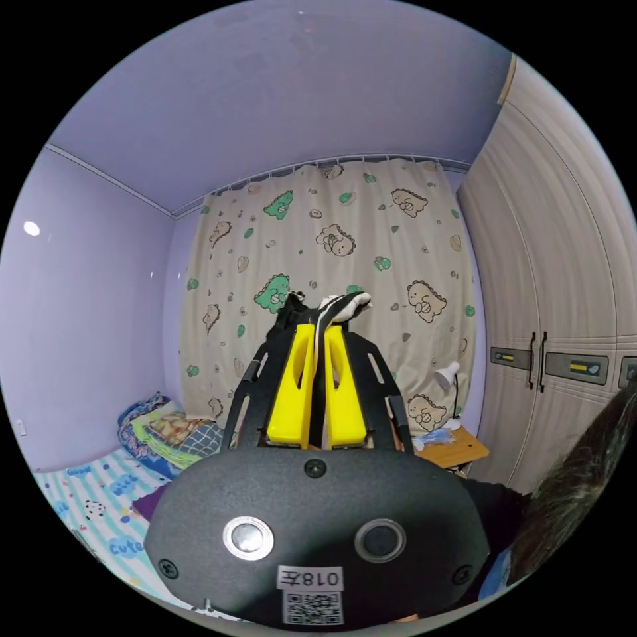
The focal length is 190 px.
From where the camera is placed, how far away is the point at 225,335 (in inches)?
55.36

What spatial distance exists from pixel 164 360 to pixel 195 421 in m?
0.877

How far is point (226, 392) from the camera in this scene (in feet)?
4.524

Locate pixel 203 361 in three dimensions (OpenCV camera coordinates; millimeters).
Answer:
(-1055, 343, 1468)

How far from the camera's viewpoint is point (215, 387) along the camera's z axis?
141.7 cm

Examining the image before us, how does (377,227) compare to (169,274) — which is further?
(169,274)

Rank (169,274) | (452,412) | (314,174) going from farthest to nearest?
1. (169,274)
2. (314,174)
3. (452,412)

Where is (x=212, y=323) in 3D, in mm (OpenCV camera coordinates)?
(-924, -3, 1444)

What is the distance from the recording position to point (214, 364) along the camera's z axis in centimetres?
142.5

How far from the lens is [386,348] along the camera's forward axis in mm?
1221

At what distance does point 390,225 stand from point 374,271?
400 millimetres

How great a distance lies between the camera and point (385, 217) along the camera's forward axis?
124.9cm

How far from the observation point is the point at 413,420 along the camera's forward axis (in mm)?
1099

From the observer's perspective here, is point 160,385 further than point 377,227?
Yes

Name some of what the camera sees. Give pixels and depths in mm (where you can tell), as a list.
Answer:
- bundled quilt [169, 432]: 1130 mm
- lamp [448, 375]: 1039 mm
- black track pants [338, 306]

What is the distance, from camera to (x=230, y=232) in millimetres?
1477

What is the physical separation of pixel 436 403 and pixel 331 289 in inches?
44.17

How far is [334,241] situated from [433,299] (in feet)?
2.672
